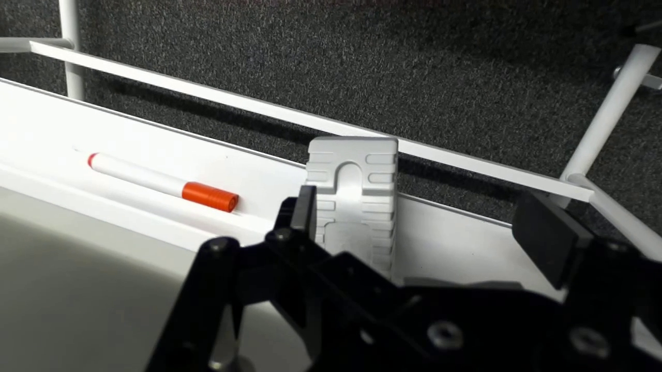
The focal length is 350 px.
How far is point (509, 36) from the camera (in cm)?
78.2
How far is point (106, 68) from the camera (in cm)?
82.4
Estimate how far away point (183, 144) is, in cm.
29.6
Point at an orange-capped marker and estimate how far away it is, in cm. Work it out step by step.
Location: (198, 192)
Edge pixels: (88, 159), (236, 204)
Size in the image = sqrt((236 - 88)**2 + (204 - 159)**2) = 155 px
Physical size ~ 13.7 cm
Depth = focal length * physical size / size in the image = 350 * 13.7 / 155 = 30.9 cm
